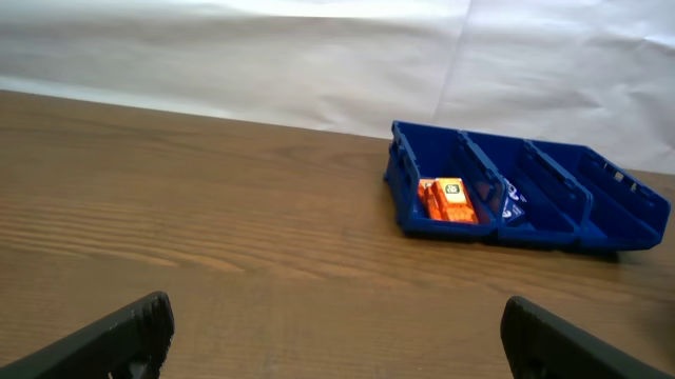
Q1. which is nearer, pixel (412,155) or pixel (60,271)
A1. pixel (60,271)

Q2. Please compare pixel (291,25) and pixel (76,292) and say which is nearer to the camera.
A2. pixel (76,292)

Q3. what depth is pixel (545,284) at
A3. 35.9cm

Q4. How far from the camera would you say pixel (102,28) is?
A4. 53.3cm

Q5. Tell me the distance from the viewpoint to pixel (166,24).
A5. 52.8cm

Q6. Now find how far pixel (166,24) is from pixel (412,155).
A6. 43.4cm

